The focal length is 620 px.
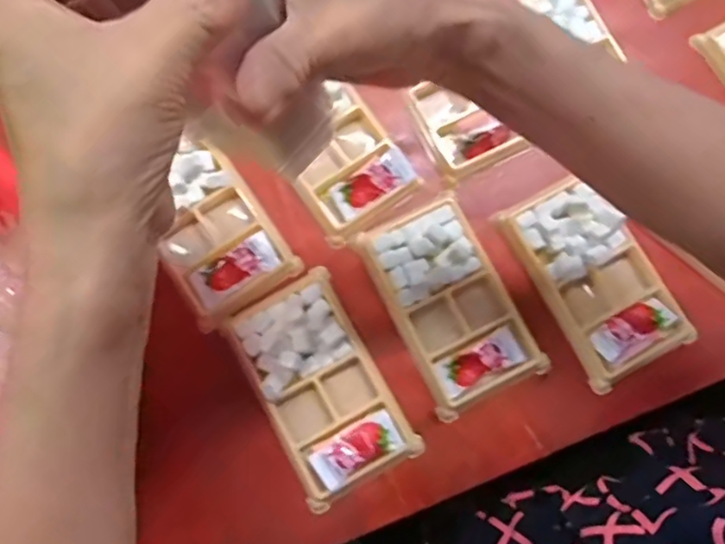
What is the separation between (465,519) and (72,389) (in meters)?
0.345

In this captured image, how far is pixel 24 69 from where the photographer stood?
179 mm

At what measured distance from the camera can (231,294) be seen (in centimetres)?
41.6

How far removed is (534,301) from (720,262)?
12.9cm

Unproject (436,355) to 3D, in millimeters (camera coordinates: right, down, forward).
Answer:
(49, 55, 403)

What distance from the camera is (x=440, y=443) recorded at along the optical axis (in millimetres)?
406

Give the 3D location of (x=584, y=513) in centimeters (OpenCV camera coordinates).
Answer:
(12.7, 13.8, 34.9)

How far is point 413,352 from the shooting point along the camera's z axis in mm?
409

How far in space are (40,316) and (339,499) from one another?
264 mm

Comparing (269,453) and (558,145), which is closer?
(558,145)

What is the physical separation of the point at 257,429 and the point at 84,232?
0.809 ft

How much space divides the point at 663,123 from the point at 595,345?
17.6 centimetres

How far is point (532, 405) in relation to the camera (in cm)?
40.7

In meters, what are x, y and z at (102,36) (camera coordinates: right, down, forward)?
(-0.077, -0.069, 0.183)

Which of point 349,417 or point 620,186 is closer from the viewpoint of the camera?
point 620,186

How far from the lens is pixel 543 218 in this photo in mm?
420

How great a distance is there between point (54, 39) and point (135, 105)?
31mm

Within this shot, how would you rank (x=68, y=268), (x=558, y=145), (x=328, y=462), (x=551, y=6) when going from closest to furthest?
(x=68, y=268) → (x=558, y=145) → (x=328, y=462) → (x=551, y=6)

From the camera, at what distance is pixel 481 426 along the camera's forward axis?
0.406m

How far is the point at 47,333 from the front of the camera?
0.181m

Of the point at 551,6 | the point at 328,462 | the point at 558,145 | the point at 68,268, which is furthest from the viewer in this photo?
the point at 551,6

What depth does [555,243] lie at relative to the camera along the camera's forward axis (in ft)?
1.355

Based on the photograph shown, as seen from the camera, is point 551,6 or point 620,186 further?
point 551,6
